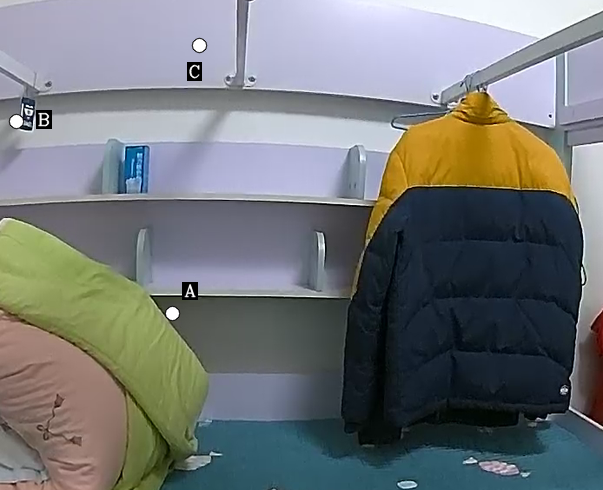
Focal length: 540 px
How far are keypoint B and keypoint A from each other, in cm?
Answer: 72.0 cm
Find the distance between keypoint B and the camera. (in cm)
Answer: 134.4 cm
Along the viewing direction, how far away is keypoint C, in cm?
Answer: 135.9 cm
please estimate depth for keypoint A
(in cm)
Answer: 142.1 cm
